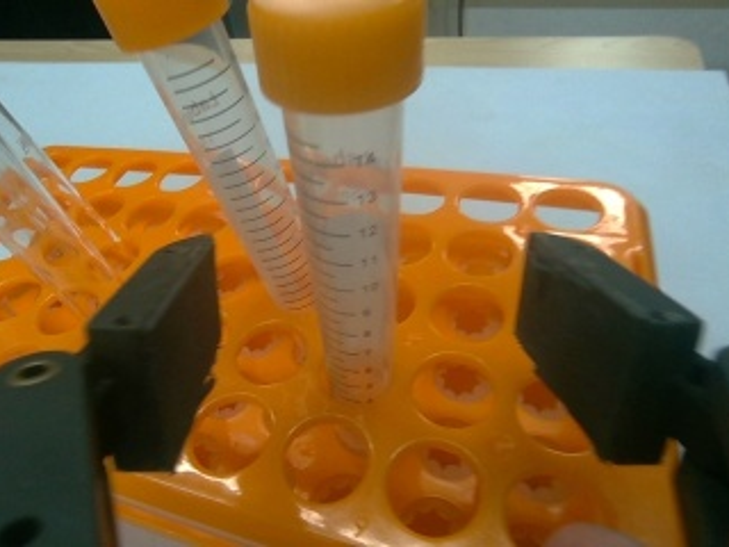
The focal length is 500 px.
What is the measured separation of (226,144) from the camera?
97 millimetres

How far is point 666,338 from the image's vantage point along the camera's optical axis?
0.068m

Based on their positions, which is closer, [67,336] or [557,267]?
[557,267]

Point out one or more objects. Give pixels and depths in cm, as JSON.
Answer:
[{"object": "orange cap", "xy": [338, 58], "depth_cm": 5.6}]

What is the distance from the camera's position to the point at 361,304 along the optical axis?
89 millimetres

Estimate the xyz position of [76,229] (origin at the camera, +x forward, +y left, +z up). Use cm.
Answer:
(11.9, 7.2, 1.1)

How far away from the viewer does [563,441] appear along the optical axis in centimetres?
10.4

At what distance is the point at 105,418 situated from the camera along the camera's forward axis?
0.066m

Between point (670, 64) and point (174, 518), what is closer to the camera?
point (174, 518)

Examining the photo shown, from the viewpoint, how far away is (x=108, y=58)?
479 millimetres

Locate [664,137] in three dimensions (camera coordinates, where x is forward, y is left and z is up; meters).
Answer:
(0.251, -0.146, 0.067)

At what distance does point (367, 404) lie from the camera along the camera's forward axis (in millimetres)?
112

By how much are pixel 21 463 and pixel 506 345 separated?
10.0cm

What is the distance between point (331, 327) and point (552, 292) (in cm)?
4.0

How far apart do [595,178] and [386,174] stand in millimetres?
195

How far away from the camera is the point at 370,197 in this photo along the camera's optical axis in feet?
0.239

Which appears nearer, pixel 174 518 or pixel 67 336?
pixel 174 518

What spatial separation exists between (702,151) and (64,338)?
0.275 metres
